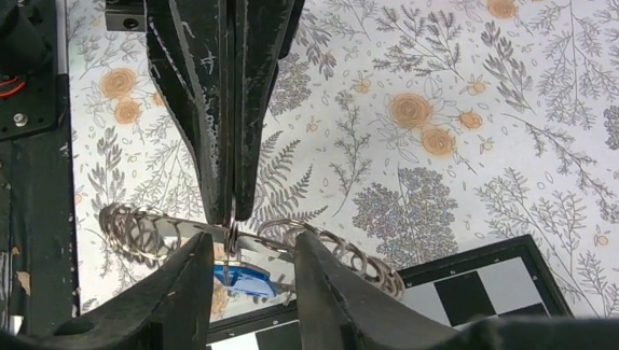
- Find the depth of the spot at pixel <50, 292>. No need to be exact. Write numbers in words.
- thirty-nine centimetres
- What's the z-distance of the spot at pixel <491, 291> from the camera? No need to be exact. Write numbers in words.
- thirty-seven centimetres
- Hey, which is nearer the camera, the spot at pixel <250, 88> or the spot at pixel <434, 277>?
- the spot at pixel <250, 88>
- Which of the spot at pixel <201, 84> and the spot at pixel <371, 121> is at the front, depth-wise?
- the spot at pixel <201, 84>
- Judging from the image, how far is the spot at pixel <201, 84> from the spot at pixel <491, 291>? No need to be exact. Write numbers in words.
- thirty-one centimetres
